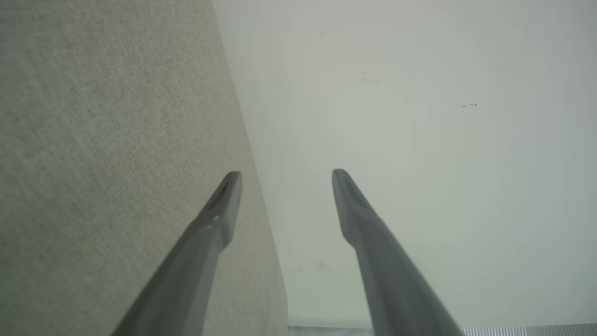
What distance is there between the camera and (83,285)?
11.8cm

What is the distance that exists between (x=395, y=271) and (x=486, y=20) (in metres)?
0.643

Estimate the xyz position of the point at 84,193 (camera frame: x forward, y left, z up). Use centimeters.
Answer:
(12.2, 11.9, -1.8)

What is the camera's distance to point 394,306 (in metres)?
0.055

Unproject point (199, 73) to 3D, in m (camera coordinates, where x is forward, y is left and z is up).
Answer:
(0.253, 0.109, 0.098)

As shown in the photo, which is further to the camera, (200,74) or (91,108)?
(200,74)

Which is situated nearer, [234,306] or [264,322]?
[234,306]

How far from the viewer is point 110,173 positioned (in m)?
0.138

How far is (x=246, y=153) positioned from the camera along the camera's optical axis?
0.375 m

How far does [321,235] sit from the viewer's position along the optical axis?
0.827m

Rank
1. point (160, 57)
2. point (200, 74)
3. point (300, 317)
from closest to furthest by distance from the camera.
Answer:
1. point (160, 57)
2. point (200, 74)
3. point (300, 317)

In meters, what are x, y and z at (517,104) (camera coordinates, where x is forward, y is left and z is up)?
(0.551, -0.551, 0.141)

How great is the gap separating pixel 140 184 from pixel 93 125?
49mm

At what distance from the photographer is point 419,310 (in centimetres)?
5.2

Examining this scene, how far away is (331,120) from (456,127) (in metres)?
0.328

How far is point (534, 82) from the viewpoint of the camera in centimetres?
52.1

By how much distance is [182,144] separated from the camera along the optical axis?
210 millimetres

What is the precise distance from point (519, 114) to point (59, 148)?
835 mm

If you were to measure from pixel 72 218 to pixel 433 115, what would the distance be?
0.673m

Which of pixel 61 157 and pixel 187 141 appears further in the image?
pixel 187 141

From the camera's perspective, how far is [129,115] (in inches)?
6.09

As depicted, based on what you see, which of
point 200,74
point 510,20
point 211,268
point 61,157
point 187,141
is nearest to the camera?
point 211,268

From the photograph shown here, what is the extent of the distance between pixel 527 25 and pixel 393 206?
0.551 meters
